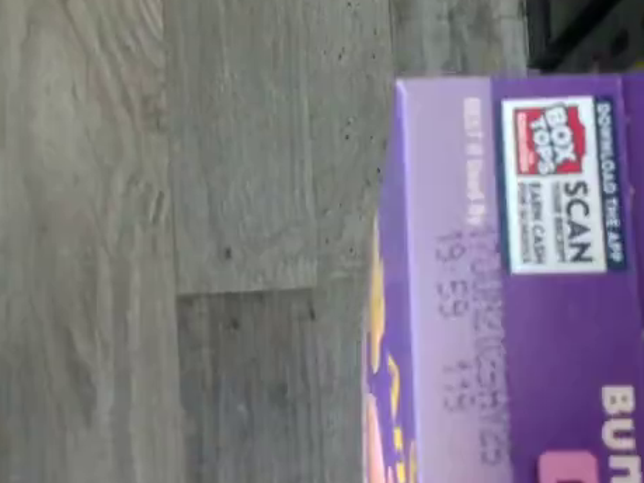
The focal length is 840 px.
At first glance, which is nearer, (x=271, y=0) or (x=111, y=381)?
(x=111, y=381)

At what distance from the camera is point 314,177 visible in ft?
1.71

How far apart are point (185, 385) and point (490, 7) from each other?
30.4 cm

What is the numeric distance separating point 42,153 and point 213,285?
0.13m

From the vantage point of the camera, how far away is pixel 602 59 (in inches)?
17.10

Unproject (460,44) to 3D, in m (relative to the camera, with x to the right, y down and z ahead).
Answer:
(0.088, -0.125, 0.541)

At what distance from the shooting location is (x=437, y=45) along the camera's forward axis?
21.26 inches

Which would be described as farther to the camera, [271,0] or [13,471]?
[271,0]

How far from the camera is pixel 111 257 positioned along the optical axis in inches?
19.95

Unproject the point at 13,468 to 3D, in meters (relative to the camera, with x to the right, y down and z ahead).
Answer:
(-0.176, 0.130, 0.486)

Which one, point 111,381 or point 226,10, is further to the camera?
point 226,10

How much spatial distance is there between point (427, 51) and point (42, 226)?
0.852 feet

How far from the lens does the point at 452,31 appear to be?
1.779 feet

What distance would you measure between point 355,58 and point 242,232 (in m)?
0.13

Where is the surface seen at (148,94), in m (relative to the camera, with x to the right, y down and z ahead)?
(-0.106, -0.089, 0.522)

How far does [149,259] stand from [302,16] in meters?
0.18

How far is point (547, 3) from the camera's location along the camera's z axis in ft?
1.70

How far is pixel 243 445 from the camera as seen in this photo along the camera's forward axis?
0.50m

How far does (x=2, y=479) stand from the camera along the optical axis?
0.48 metres

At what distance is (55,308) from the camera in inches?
19.70

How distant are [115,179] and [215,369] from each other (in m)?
0.13
